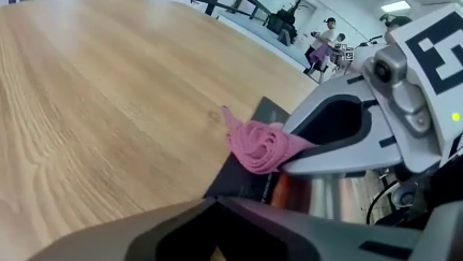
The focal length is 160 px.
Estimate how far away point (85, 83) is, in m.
0.138
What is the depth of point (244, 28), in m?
1.076
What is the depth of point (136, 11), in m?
0.357
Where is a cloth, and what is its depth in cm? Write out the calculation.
Location: (256, 144)
Edge pixels: (254, 173), (269, 124)
Span in pixels = √((269 − 254)² + (173 − 124)²) = 51 px
Real span ≈ 4.4 cm
Depth = focal length × real span / span in pixels = 160 × 4.4 / 51 = 13.8 cm
